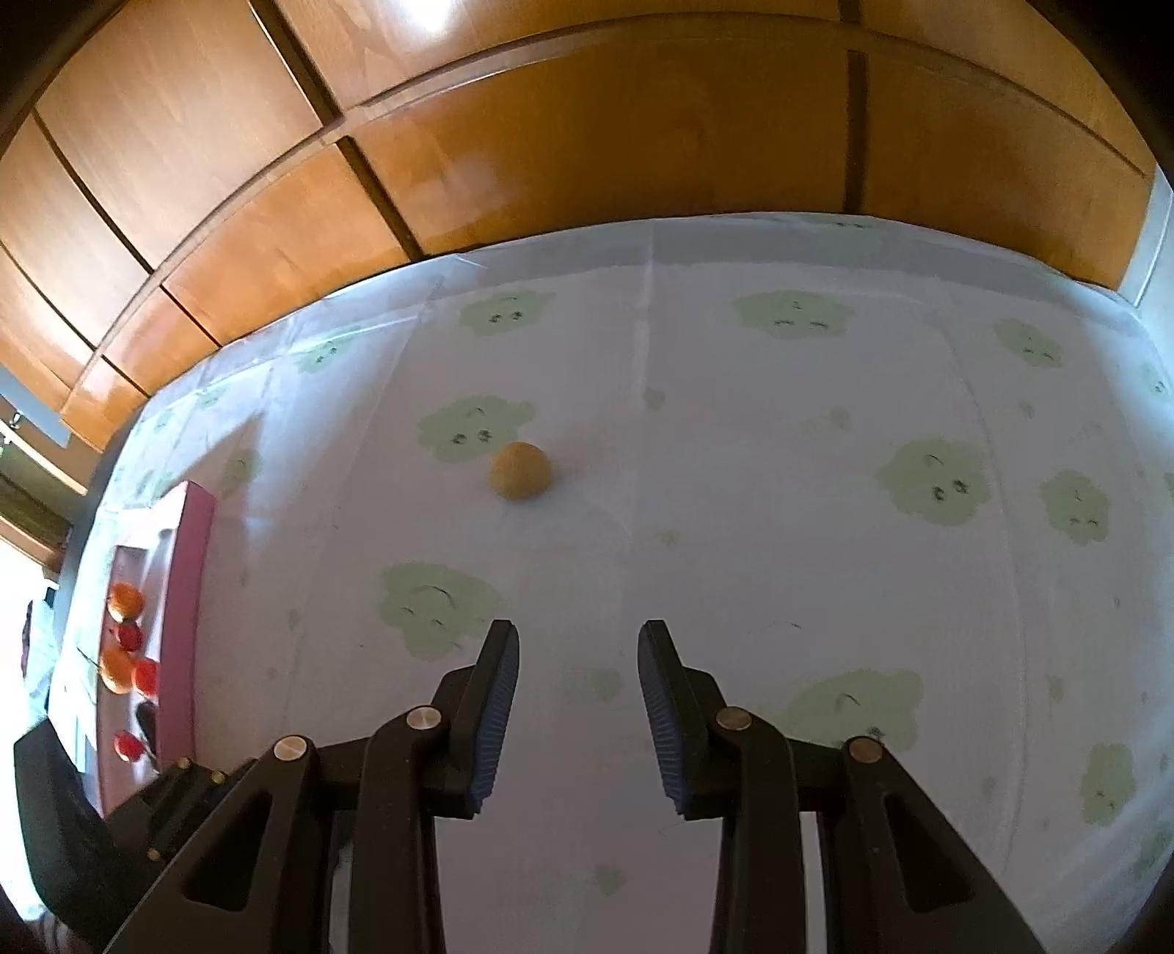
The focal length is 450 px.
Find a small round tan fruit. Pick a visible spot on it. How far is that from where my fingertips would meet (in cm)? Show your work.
Where the fingertips would meet: at (582, 638), depth ≈ 12.9 cm
Small round tan fruit: at (519, 470), depth ≈ 19.0 cm
Forward = object depth − fingertip depth = 19.0 − 12.9 = 6.1 cm
Right of the fingertips ≈ -2.6 cm
Down from the fingertips ≈ -5.5 cm
Straight-line distance = √(forward² + right² + down²) = √(6.1² + (-2.6)² + (-5.5)²) = 8.6 cm
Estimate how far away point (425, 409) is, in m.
0.246
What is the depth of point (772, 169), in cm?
23.4
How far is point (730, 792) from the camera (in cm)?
6.4
